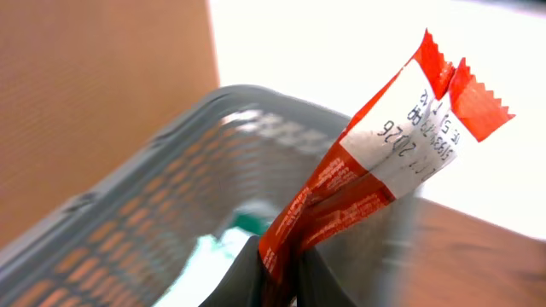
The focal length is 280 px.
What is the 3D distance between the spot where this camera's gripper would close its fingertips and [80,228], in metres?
0.28

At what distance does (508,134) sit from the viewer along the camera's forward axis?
455 mm

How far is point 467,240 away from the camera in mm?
547

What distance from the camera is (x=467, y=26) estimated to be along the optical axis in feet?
1.30

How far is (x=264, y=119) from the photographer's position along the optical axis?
1.473 ft

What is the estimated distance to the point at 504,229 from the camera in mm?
563

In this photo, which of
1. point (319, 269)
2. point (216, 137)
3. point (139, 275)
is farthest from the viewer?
point (216, 137)

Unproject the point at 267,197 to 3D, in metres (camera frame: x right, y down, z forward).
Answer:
(-0.016, 0.087, 0.558)

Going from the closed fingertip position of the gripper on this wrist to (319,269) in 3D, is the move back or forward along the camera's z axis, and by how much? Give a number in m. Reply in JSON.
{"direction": "back", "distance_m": 0.026}

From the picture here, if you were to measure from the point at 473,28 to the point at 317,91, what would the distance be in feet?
0.93

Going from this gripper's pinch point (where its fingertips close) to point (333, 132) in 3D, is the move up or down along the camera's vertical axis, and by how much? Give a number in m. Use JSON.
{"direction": "up", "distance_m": 0.064}

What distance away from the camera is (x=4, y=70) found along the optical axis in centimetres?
34.1

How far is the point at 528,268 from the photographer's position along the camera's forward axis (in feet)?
1.67

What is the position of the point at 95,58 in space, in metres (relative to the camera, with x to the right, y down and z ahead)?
(-0.281, -0.150, 0.430)

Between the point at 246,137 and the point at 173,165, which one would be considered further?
the point at 246,137

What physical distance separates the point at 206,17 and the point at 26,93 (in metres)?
0.37

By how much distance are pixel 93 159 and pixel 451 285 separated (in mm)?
668

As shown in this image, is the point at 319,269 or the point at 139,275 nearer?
the point at 319,269

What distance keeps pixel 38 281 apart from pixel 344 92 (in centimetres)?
53.7

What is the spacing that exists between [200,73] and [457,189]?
613 millimetres

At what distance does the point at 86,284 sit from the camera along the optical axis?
30.4 cm

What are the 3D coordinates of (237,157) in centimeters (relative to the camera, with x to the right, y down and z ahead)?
(-6.9, 0.6, 50.9)

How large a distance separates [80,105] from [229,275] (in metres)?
0.48

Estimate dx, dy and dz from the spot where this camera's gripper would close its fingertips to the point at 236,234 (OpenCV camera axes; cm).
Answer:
(-6.9, 11.1, 40.7)

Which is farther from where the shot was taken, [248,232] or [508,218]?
[508,218]

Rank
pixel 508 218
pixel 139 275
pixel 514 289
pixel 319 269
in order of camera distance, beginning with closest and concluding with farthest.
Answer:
pixel 319 269 → pixel 139 275 → pixel 514 289 → pixel 508 218

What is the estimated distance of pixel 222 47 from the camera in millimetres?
653
